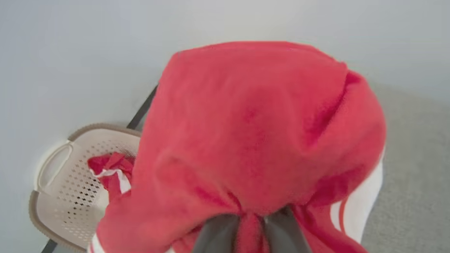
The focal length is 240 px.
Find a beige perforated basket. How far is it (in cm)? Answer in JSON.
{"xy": [67, 187], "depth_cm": 51.0}
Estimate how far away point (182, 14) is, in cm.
47.4
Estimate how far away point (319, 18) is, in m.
0.35
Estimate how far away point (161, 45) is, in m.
0.60
